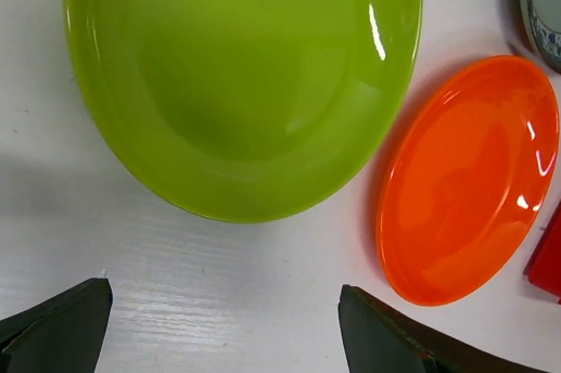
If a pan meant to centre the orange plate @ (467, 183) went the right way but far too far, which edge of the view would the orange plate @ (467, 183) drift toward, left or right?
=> left
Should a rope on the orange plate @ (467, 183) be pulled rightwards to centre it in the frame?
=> no
